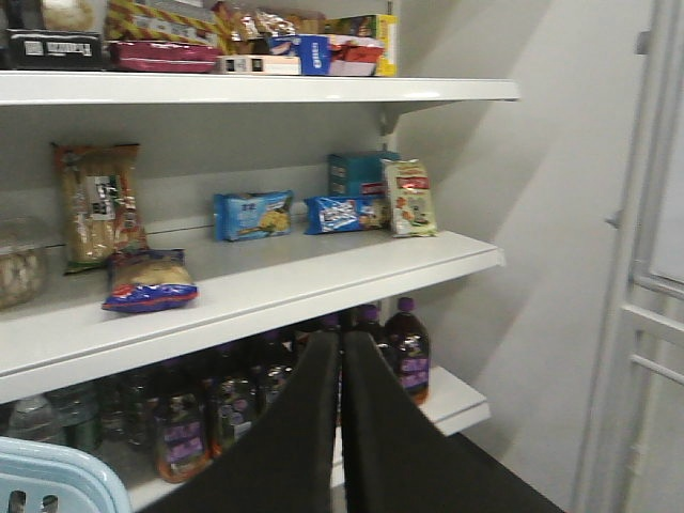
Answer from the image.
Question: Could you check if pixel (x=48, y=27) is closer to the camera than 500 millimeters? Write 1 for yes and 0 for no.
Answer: 0

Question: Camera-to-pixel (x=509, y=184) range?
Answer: Approximately 1191 millimeters.

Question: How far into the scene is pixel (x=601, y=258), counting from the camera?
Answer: The camera is 1035 millimeters from pixel (x=601, y=258).

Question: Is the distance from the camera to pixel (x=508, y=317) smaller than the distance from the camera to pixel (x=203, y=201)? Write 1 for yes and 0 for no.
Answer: 0

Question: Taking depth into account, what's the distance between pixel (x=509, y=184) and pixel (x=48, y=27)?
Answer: The distance is about 924 millimeters.

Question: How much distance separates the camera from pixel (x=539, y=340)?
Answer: It's 1180 millimeters away.

